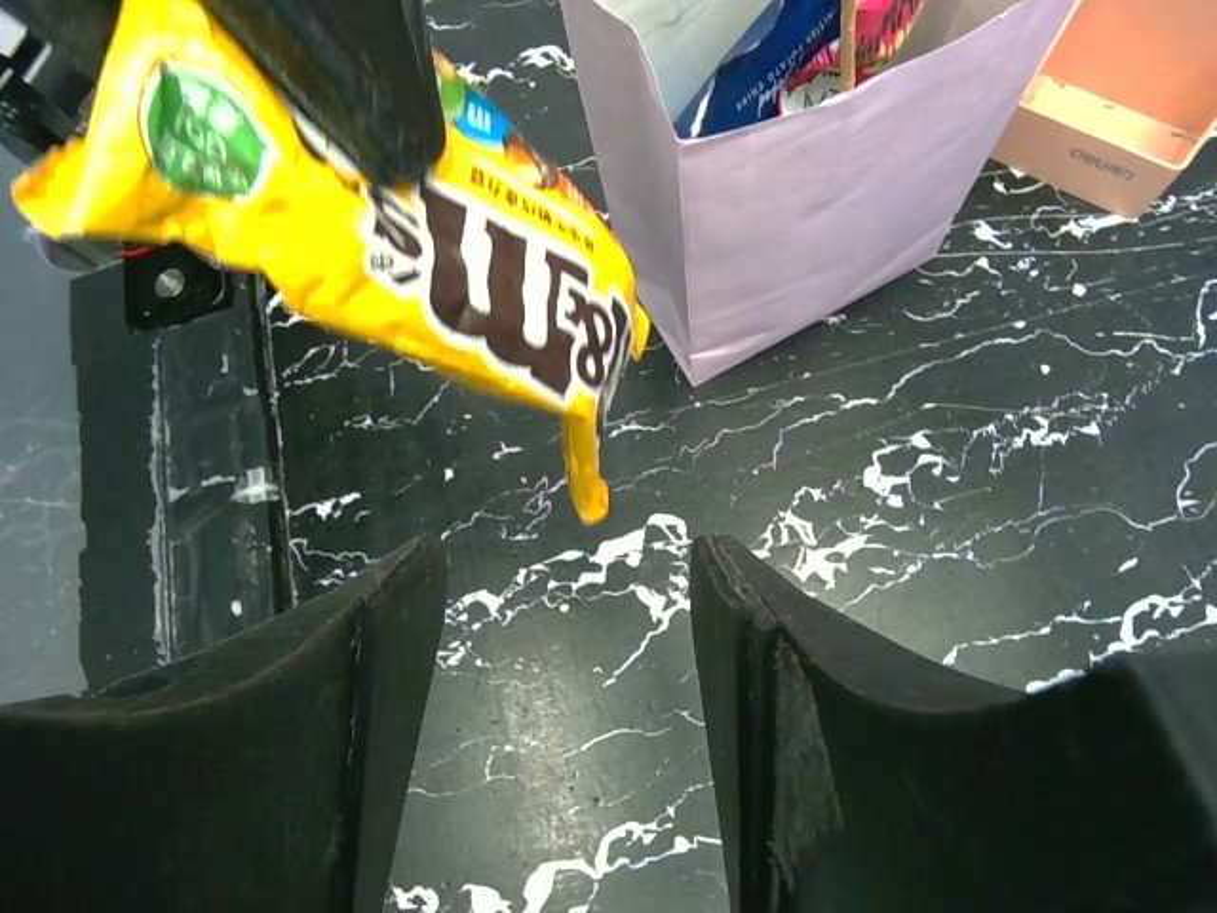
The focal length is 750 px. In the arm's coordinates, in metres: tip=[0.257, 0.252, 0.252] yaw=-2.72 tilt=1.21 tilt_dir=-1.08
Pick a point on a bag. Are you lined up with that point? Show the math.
Bag: pixel (763, 227)
Going straight down, the gripper lands at: (662, 646)
Error right in the picture ~ 0.050 m
Error up in the picture ~ 0.130 m
Picture right, in the arm's axes = (cos(yaw), sin(yaw)) = (cos(-2.72), sin(-2.72)) = (-0.912, -0.409)
Picture up, in the arm's axes = (-sin(yaw), cos(yaw)) = (0.409, -0.912)
Move = error right * picture right + error up * picture up = 0.050 * (-0.912, -0.409) + 0.130 * (0.409, -0.912) = (0.008, -0.139) m
Goal = tip + move = (0.257, 0.252) + (0.008, -0.139) = (0.265, 0.113) m
Length of the move = sqrt(0.008**2 + (-0.139)**2) = 0.139 m
Lined up (within 0.02 m)? 0.139 >= 0.02, so no
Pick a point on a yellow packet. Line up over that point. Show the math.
Yellow packet: pixel (487, 274)
Going straight down, the gripper lands at: (662, 646)
Error right in the picture ~ -0.003 m
Error up in the picture ~ 0.032 m
Picture right, in the arm's axes = (cos(yaw), sin(yaw)) = (cos(-2.72), sin(-2.72)) = (-0.912, -0.409)
Picture up, in the arm's axes = (-sin(yaw), cos(yaw)) = (0.409, -0.912)
Move = error right * picture right + error up * picture up = -0.003 * (-0.912, -0.409) + 0.032 * (0.409, -0.912) = (0.016, -0.028) m
Goal = tip + move = (0.257, 0.252) + (0.016, -0.028) = (0.273, 0.224) m
Length of the move = sqrt(0.016**2 + (-0.028)**2) = 0.032 m
Lined up already (within 0.02 m)? 0.032 >= 0.02, so no
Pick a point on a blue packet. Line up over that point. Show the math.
Blue packet: pixel (792, 29)
Going straight down, the gripper lands at: (662, 646)
Error right in the picture ~ 0.063 m
Error up in the picture ~ 0.188 m
Picture right, in the arm's axes = (cos(yaw), sin(yaw)) = (cos(-2.72), sin(-2.72)) = (-0.912, -0.409)
Picture up, in the arm's axes = (-sin(yaw), cos(yaw)) = (0.409, -0.912)
Move = error right * picture right + error up * picture up = 0.063 * (-0.912, -0.409) + 0.188 * (0.409, -0.912) = (0.019, -0.197) m
Goal = tip + move = (0.257, 0.252) + (0.019, -0.197) = (0.276, 0.055) m
Length of the move = sqrt(0.019**2 + (-0.197)**2) = 0.198 m
Lined up already (within 0.02 m)? 0.198 >= 0.02, so no
